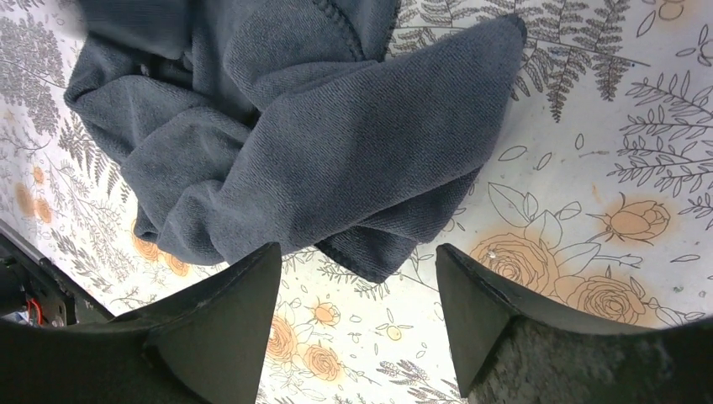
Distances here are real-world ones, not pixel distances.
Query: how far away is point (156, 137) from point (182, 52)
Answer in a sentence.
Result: I'd say 5.6 cm.
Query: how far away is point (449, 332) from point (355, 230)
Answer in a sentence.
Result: I'd say 6.9 cm.
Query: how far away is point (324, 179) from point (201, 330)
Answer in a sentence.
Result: I'd say 9.3 cm.
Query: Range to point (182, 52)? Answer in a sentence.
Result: Point (182, 52) sits about 22.2 cm away.
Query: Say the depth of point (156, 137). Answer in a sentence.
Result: I'd estimate 21.2 cm.
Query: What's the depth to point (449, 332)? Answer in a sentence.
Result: The camera is 12.7 cm from point (449, 332).
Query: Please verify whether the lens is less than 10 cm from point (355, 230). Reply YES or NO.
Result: NO.
